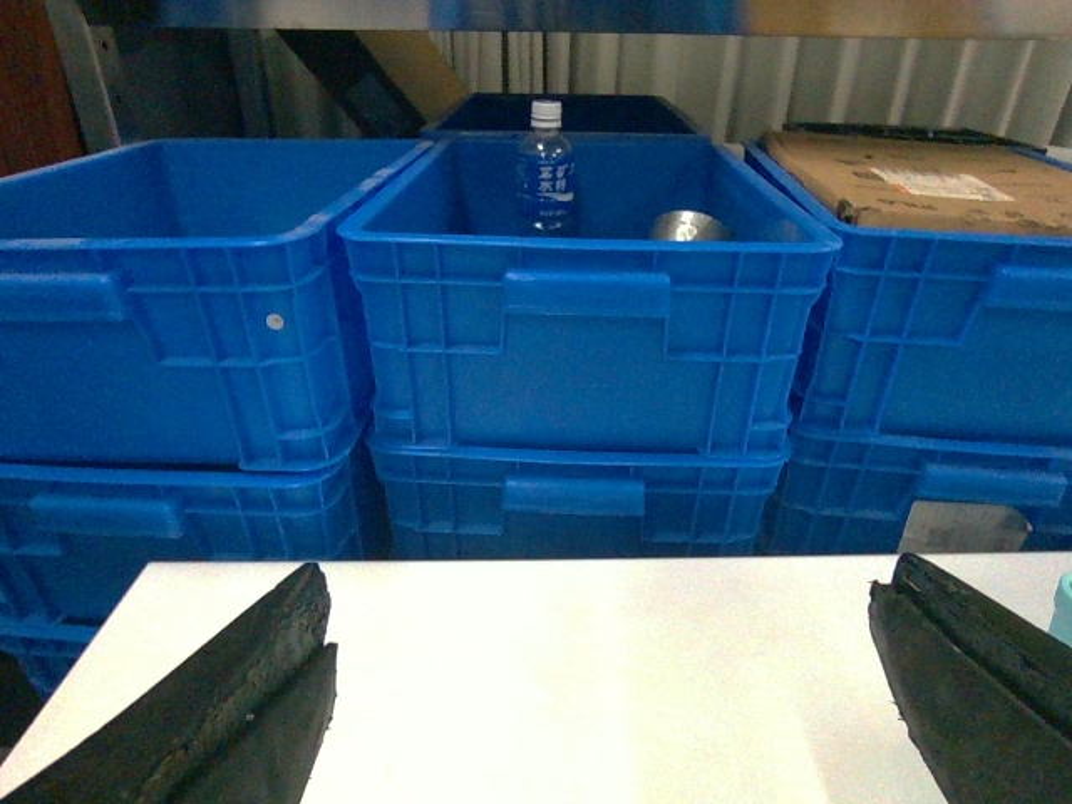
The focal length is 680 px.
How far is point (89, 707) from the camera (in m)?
0.370
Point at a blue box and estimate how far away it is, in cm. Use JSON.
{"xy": [608, 339], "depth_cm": 44.5}
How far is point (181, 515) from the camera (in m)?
0.473
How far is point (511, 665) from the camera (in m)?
0.397
